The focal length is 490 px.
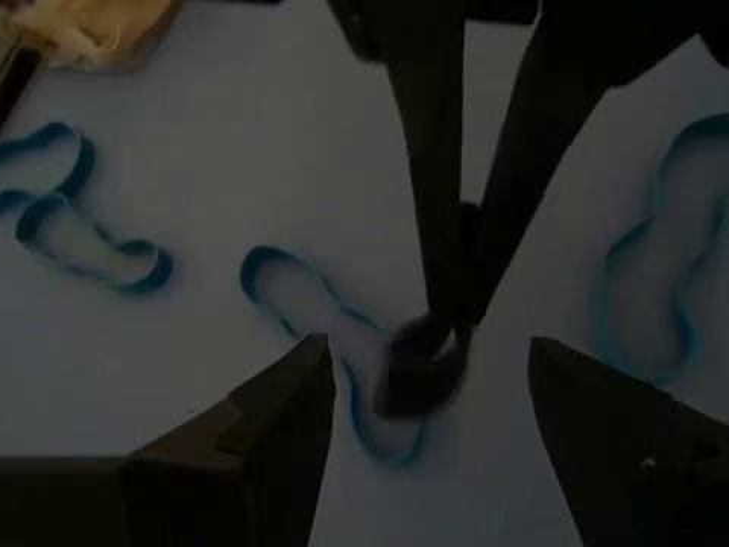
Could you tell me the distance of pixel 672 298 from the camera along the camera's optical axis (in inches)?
9.19

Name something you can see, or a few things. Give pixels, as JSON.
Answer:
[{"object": "black rubber band", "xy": [419, 373]}, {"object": "teal band", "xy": [327, 328]}]

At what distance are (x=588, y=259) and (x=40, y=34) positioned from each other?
1.606 ft

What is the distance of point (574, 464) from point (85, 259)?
1.240ft

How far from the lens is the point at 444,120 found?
100 mm

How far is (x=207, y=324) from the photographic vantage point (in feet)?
1.036

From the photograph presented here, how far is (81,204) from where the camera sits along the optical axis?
400 mm

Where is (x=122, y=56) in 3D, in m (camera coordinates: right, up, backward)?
(-0.214, 0.192, -0.447)

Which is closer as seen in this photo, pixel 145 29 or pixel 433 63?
pixel 433 63

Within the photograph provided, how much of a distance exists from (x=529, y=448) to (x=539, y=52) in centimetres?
19.0

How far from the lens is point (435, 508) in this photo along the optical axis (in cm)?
23.1

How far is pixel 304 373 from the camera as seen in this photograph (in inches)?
3.37

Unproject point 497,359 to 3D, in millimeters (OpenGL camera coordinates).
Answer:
(69, -44, -249)

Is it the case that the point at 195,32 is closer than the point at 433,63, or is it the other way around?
the point at 433,63

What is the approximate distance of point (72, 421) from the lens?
1.042 ft

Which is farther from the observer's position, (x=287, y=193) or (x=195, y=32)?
(x=195, y=32)

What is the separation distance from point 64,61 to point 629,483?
0.566 m

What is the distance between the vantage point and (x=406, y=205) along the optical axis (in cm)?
30.5
